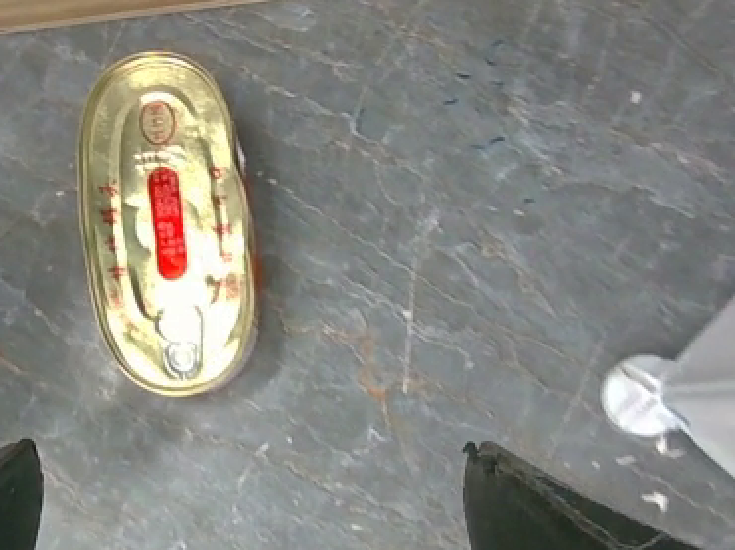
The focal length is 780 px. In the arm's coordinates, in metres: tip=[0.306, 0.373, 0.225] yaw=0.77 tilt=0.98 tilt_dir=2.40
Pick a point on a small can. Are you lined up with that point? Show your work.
Small can: pixel (167, 227)
Spot straight below the gripper: (294, 457)
Offset right in the image: about -0.051 m
Offset up in the image: about 0.098 m
Image right, in the arm's axes = (cos(yaw), sin(yaw)) = (cos(0.77), sin(0.77)) = (0.718, 0.696)
Image up, in the arm's axes = (-sin(yaw), cos(yaw)) = (-0.696, 0.718)
Move = offset right * image right + offset up * image up = -0.051 * (0.718, 0.696) + 0.098 * (-0.696, 0.718) = (-0.105, 0.035) m
New position = tip + move = (0.306, 0.373) + (-0.105, 0.035) = (0.201, 0.408) m
Length of the move = sqrt((-0.105)^2 + 0.035^2) = 0.111 m
Lined up (within 0.02 m)? 0.111 >= 0.02, so no
